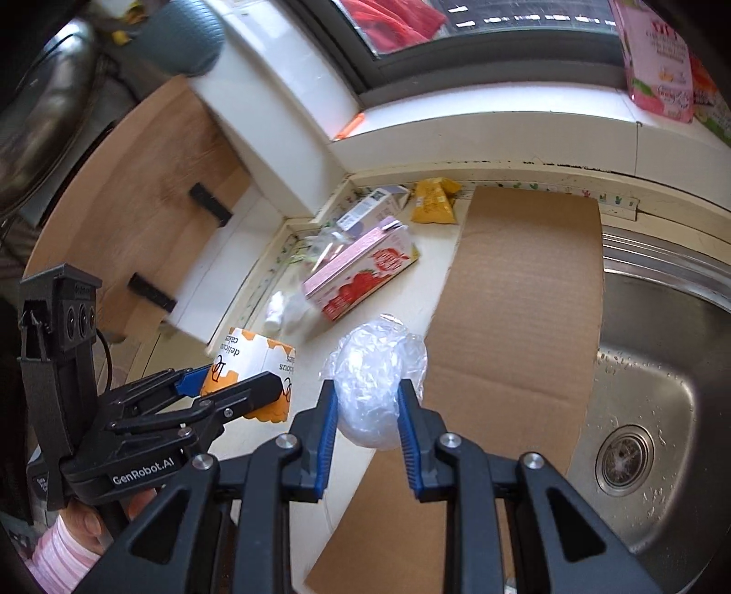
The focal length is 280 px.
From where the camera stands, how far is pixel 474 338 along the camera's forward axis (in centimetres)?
23.7

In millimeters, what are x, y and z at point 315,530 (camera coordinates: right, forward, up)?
(-52, 221, -220)

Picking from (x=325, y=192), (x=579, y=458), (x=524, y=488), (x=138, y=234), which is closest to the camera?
(x=524, y=488)

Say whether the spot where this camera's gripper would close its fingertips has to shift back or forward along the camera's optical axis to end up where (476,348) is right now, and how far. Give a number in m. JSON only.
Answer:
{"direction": "forward", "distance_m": 0.103}

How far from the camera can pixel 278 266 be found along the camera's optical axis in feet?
1.537

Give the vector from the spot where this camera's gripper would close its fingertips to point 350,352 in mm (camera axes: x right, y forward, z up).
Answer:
(-8, 1, 18)

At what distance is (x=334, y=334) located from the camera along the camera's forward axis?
33.4 cm

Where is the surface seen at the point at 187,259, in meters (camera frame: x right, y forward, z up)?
(-0.249, 0.329, 0.076)

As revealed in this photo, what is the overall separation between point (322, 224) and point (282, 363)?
305 mm

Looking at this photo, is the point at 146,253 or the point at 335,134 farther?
the point at 335,134

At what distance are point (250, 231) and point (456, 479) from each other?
1.509ft

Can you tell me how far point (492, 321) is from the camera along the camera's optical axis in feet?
0.769

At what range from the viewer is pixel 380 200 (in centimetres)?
36.2

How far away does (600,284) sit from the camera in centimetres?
19.1

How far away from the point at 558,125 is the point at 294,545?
0.529 meters

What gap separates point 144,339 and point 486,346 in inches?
16.52

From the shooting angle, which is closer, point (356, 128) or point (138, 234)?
point (138, 234)

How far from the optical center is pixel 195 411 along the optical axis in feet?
0.364

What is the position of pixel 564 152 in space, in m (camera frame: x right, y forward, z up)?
(0.221, 0.215, 0.180)

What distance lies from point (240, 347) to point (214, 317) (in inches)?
12.18

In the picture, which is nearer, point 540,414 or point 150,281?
point 540,414

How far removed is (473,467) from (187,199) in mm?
395

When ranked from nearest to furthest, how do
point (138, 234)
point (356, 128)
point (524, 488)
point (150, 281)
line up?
point (524, 488) → point (138, 234) → point (150, 281) → point (356, 128)

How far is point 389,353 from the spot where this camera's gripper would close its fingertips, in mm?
20

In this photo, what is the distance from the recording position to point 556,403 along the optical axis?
17.4 centimetres

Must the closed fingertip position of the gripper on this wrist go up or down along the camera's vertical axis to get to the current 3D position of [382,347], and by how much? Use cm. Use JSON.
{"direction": "up", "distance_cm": 2.1}

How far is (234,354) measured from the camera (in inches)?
5.99
